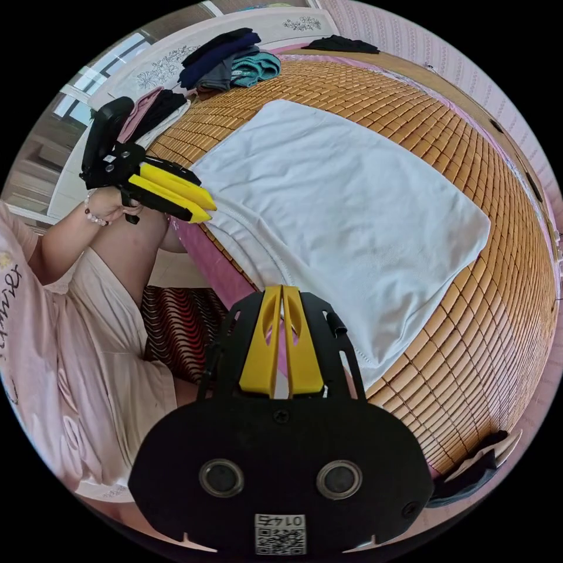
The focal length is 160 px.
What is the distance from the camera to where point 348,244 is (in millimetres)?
187

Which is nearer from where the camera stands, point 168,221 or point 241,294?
point 241,294

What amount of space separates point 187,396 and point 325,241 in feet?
1.174

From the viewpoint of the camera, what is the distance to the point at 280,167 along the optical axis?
21.9 centimetres

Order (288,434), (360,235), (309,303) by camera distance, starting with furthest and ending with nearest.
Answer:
(360,235) > (309,303) > (288,434)

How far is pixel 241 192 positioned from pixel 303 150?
123 millimetres

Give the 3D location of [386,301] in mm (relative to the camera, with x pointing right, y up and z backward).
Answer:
(125, -19, -172)

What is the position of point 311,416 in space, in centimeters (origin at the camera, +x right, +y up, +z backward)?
(1.0, -4.2, -4.3)

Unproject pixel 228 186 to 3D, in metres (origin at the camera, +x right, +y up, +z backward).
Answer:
(-0.088, 0.165, -0.237)

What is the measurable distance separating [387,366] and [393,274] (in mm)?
113

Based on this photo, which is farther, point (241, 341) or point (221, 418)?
point (241, 341)

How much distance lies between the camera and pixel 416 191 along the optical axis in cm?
16.9

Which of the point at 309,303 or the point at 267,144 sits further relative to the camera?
the point at 267,144

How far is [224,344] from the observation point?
7.3 centimetres

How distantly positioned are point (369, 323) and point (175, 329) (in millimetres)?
382

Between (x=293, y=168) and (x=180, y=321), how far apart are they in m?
0.393

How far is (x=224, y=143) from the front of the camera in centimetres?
25.0

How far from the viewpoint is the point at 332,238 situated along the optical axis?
19.3 centimetres

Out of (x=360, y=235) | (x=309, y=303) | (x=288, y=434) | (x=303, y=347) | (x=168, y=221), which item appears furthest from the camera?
(x=168, y=221)

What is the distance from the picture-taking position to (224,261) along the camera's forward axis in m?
0.239

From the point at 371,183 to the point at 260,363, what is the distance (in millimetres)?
253

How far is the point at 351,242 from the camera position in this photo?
186mm

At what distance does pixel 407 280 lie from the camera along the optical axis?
167 millimetres
